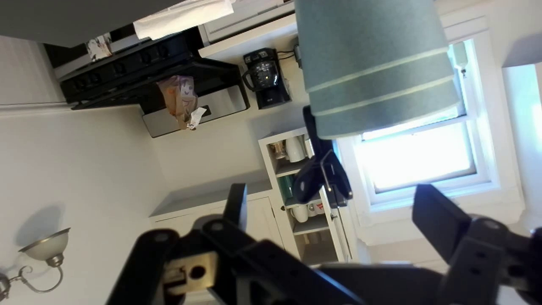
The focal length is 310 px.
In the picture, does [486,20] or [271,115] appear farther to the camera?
[271,115]

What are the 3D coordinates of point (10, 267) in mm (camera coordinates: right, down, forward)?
(-1105, 476, 1306)

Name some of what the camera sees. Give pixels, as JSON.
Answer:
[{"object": "black clip", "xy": [322, 169]}]

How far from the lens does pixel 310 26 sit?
0.18 meters

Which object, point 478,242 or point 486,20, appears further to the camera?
point 486,20

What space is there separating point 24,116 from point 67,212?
0.52 metres

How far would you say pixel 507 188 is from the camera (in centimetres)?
185.9

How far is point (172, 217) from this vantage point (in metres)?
2.16

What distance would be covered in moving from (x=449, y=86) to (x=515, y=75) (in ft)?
6.18

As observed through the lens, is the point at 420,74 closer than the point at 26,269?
Yes

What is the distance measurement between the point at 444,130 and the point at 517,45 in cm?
58.4

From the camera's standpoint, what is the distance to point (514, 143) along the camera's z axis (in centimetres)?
180.7

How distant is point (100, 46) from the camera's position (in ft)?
5.08

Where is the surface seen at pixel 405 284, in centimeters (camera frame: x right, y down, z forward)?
(3.7, 3.6, 8.7)

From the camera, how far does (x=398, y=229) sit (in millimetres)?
2118

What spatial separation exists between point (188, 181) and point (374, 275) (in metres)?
2.50

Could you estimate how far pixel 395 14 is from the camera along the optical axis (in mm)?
165

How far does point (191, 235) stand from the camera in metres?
0.12
